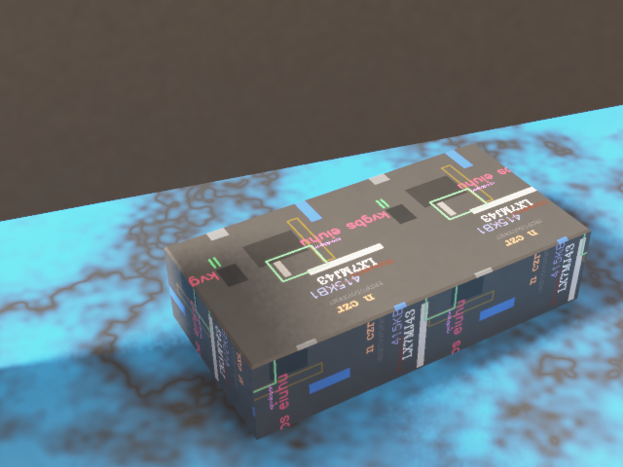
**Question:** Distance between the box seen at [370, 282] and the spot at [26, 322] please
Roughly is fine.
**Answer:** Approximately 13 cm.

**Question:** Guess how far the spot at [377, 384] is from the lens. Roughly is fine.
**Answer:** Approximately 31 cm.

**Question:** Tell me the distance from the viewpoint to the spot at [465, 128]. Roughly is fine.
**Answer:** Approximately 75 cm.

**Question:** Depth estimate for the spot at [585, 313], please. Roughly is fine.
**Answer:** Approximately 34 cm.

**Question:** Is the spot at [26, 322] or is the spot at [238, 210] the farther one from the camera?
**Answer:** The spot at [238, 210].

